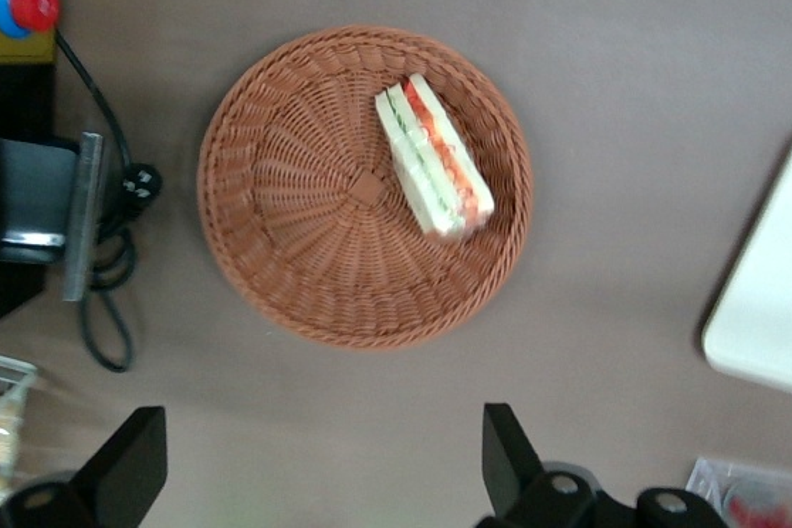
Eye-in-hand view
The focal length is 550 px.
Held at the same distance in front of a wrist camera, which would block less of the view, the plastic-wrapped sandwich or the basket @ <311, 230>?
the plastic-wrapped sandwich

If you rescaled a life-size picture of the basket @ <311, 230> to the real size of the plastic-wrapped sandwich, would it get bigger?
no

